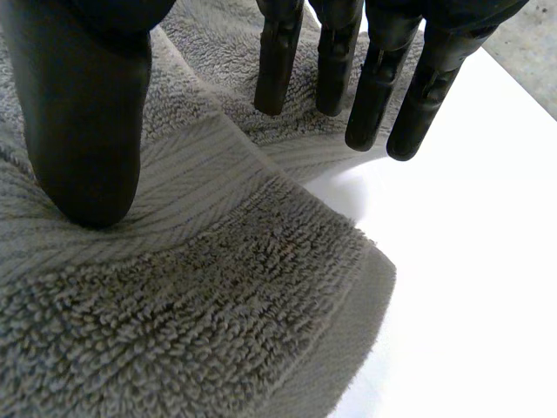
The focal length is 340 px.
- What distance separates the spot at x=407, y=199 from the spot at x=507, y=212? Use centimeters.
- 12.7 centimeters
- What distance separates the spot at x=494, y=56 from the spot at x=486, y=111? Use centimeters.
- 16.8 centimeters
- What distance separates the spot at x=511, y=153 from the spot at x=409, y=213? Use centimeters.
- 21.0 centimeters
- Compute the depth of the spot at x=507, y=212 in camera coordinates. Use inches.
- 13.3 inches
